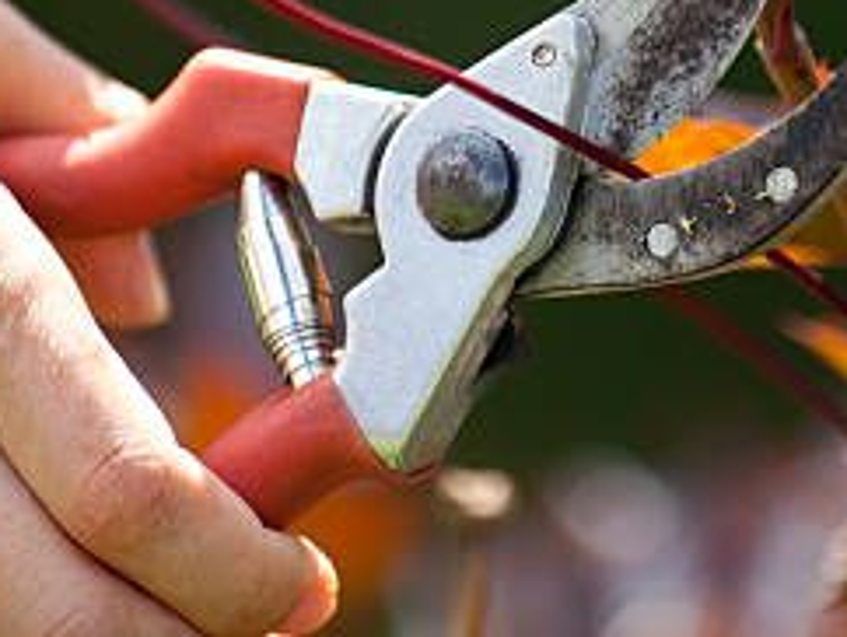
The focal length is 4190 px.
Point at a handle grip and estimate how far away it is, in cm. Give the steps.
Location: (162, 148)
Edges: (22, 201), (323, 75)
Apparent span = √((323 - 22)² + (201 - 75)²) = 326 px
Real span ≈ 5.6 cm
Distance = focal length · real span / apparent span = 4190 · 5.6 / 326 = 72.0 cm
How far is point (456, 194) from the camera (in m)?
0.684
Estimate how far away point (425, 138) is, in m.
0.699
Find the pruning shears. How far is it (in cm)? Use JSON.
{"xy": [463, 190], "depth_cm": 68.3}
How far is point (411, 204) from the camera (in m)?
0.694
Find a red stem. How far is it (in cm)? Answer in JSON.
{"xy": [488, 96], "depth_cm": 60.6}
